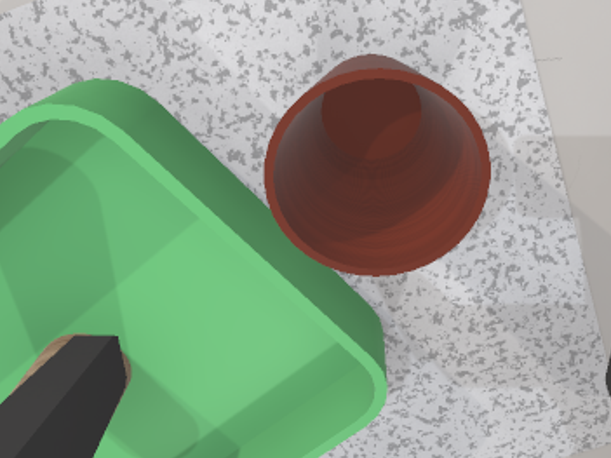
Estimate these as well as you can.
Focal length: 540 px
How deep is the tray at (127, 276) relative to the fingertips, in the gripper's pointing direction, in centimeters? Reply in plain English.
The tray: 14.1 cm.
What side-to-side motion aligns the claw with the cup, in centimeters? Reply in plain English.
It's 0.2 cm right.
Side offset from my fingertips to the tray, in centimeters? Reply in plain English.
Roughly 12.0 cm left.
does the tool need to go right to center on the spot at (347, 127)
No.
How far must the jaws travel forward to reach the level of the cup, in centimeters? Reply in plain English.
About 13.5 cm along the axis.
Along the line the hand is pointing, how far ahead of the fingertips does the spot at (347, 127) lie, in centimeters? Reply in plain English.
Approx. 14.5 cm.
